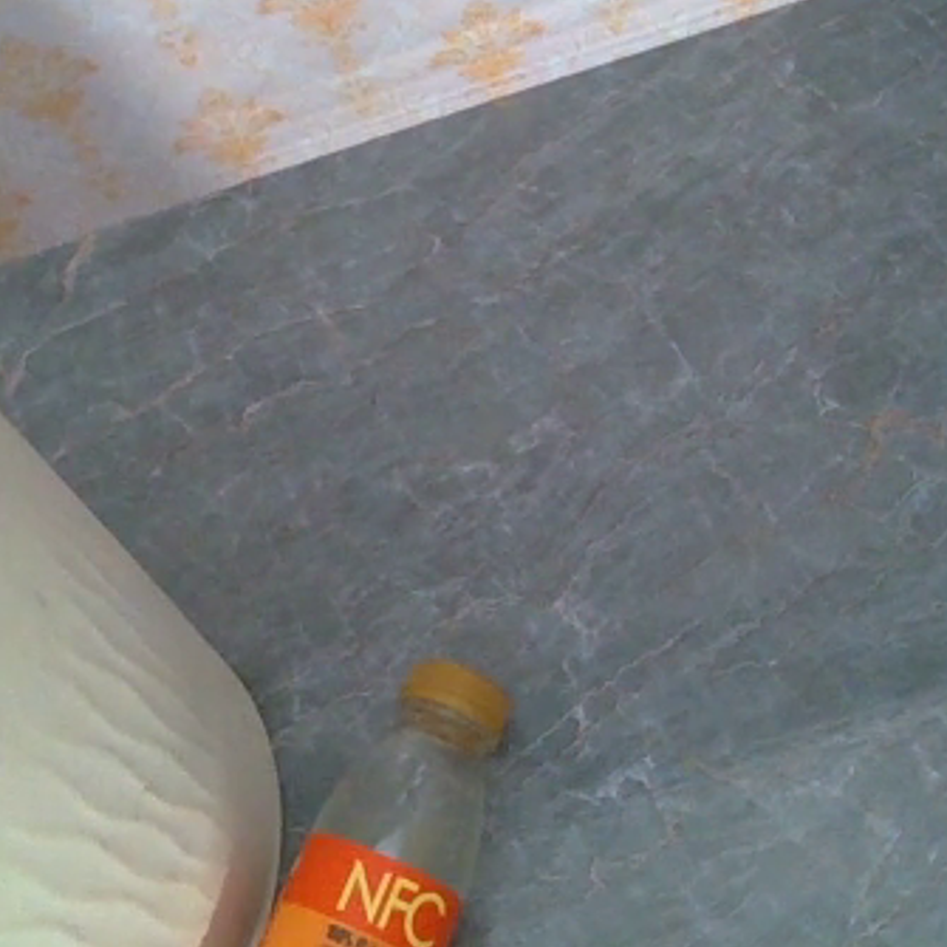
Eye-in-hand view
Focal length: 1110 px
What forward advance puts the fingertips level with the orange-labelled NFC bottle at (x=371, y=931)? [cm] Tell me briefly. Looks like 17.3 cm.
Give me the side offset to the orange-labelled NFC bottle at (x=371, y=931), measured from the fingertips. [cm] Tell me briefly. Should be 3.8 cm left.
up or down in the cam view to aim at the orange-labelled NFC bottle at (x=371, y=931)
Tell me briefly. Down, toward the orange-labelled NFC bottle at (x=371, y=931).
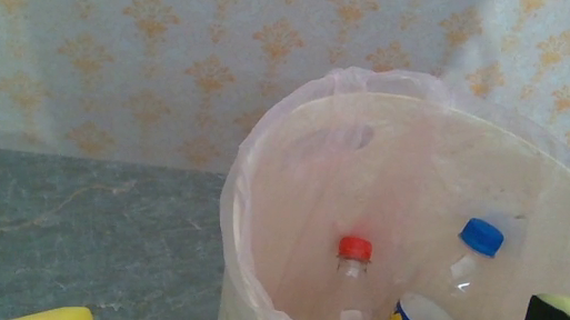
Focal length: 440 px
What forward advance puts the fingertips level with the blue-capped bottle at (x=481, y=237)? [cm] Tell me briefly. Looks like 21.5 cm.
Give me the side offset to the red-capped bottle at (x=353, y=272), measured from the fingertips. [cm] Tell me briefly. Should be 4.2 cm right.
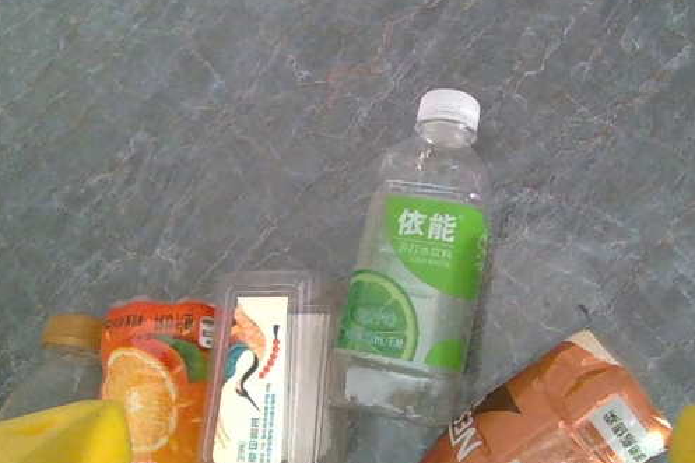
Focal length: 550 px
What forward advance puts the fingertips level with the green-labelled bottle at (x=421, y=262)? [cm] Tell me briefly. Looks like 13.8 cm.
Give me the side offset to the green-labelled bottle at (x=421, y=262), measured from the fingertips. [cm] Tell me briefly. Should be 1.0 cm right.
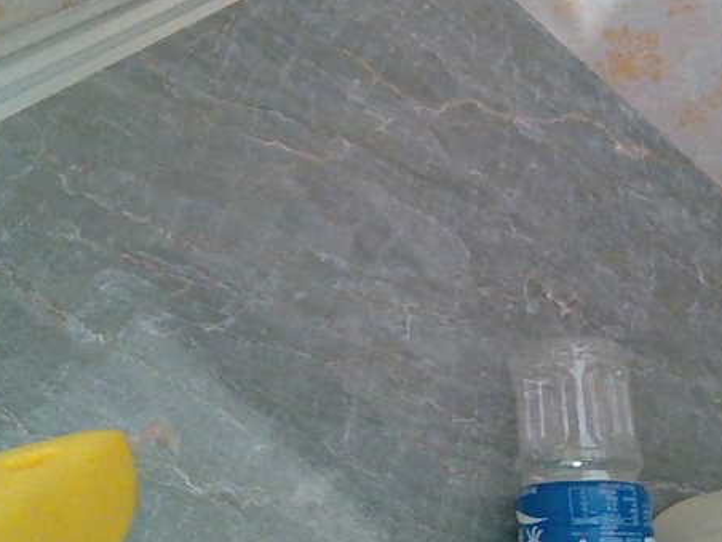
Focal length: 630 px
What forward advance puts the fingertips level with the blue-labelled bottle at (x=587, y=475)? [cm] Tell me briefly. Looks like 14.3 cm.
Give me the side offset to the blue-labelled bottle at (x=587, y=475), measured from the fingertips. [cm] Tell me briefly. Should be 7.0 cm right.
